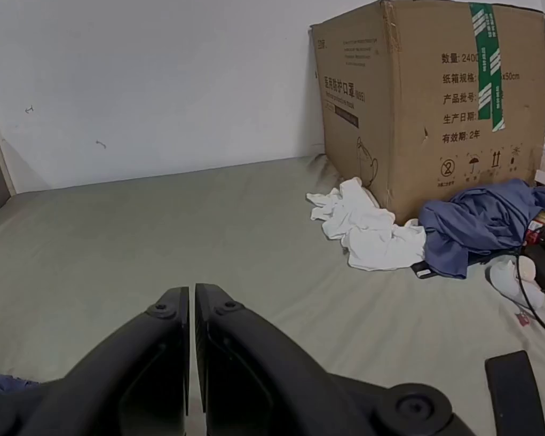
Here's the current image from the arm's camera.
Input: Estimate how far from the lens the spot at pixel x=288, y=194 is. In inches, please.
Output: 36.1 in.
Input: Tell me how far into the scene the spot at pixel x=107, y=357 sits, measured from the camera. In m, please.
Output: 0.062 m.
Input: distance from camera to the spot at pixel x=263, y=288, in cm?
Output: 58.0 cm.
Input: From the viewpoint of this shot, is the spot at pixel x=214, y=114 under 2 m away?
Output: Yes.
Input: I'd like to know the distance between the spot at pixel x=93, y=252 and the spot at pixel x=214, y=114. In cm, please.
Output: 69.1 cm.
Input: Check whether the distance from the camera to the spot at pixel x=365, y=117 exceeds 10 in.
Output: Yes.
